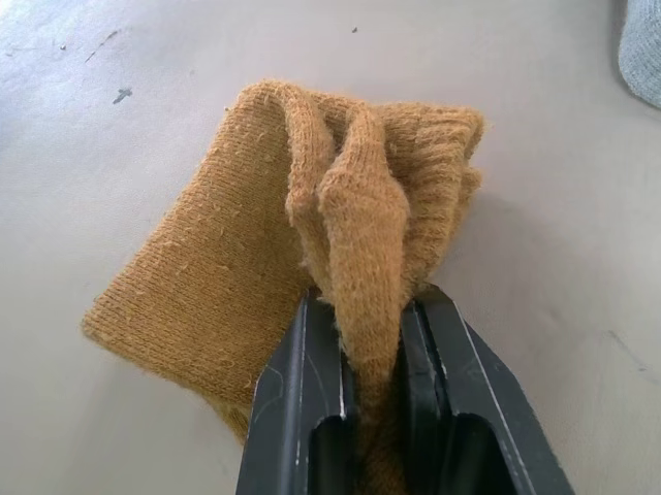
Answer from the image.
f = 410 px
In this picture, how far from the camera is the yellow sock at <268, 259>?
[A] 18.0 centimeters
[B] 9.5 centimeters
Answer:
B
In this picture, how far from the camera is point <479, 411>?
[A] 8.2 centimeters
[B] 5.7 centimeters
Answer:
B
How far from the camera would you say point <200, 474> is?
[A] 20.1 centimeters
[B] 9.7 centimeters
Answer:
B
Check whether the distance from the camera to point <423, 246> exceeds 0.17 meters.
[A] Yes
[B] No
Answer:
B
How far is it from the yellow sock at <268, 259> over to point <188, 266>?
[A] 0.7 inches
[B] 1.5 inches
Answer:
A
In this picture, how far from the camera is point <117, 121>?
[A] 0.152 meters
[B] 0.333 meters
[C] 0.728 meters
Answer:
A
